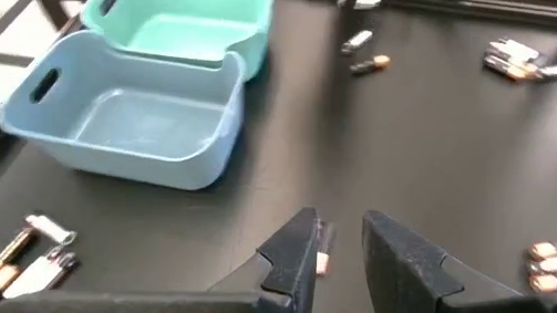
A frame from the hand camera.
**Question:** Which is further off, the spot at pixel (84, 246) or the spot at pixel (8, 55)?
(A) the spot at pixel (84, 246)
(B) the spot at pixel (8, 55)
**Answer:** (B)

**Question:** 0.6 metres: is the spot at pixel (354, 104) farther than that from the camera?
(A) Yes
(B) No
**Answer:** (B)

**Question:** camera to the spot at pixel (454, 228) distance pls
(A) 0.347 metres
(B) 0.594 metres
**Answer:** (A)

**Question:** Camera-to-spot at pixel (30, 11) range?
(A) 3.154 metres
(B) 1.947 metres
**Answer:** (B)

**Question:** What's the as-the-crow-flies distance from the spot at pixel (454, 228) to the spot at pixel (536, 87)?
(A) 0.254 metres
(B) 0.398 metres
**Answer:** (A)

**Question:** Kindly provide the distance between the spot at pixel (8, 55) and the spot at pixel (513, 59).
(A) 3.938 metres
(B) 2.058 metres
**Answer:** (B)

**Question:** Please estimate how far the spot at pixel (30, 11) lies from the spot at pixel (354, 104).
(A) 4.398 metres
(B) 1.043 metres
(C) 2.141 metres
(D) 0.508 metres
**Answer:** (C)

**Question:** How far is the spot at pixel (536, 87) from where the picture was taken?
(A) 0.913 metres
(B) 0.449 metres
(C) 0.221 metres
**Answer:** (B)

